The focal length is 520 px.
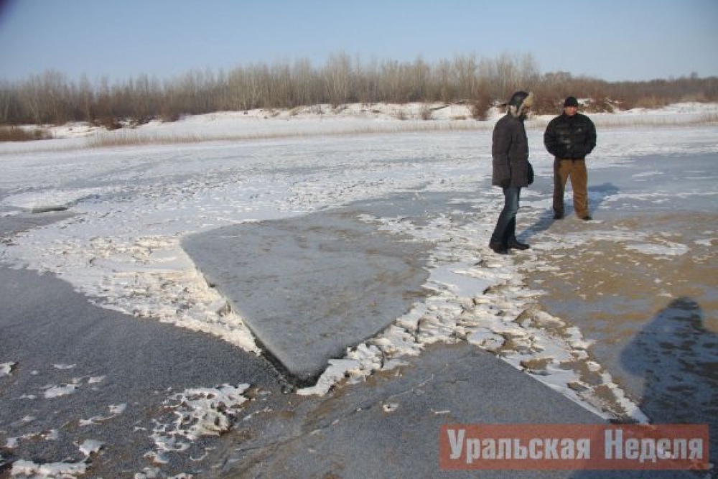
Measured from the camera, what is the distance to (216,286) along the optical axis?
488 cm

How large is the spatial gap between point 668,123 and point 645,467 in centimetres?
3322

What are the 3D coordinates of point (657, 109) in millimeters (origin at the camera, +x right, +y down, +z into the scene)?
(26554, -11567, 46500)

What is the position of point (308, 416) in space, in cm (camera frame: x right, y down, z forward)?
(-27, 94, 279)

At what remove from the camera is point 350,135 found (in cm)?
3191

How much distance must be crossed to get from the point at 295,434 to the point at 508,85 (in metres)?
59.4

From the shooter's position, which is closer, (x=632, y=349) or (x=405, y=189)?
(x=632, y=349)

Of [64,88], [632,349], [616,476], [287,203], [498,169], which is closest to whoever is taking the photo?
[616,476]

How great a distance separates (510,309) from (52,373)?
3302 millimetres

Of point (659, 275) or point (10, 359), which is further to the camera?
point (659, 275)

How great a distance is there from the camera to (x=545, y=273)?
16.3 feet

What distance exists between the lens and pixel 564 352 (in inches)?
132

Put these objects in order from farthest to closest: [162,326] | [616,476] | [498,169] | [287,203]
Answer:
1. [287,203]
2. [498,169]
3. [162,326]
4. [616,476]

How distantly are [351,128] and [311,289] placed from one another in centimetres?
3464

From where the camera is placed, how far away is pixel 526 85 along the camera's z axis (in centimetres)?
5622

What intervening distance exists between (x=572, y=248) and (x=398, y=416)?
3.84 metres

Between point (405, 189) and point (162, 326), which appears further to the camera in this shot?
point (405, 189)

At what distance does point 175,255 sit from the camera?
631 centimetres

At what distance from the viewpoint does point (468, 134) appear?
30125 millimetres

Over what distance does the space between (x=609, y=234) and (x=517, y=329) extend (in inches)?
128

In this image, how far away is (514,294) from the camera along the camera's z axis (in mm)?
4441

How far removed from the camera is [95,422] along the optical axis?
281cm

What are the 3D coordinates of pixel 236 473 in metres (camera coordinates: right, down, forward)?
(-0.56, 1.06, 2.37)
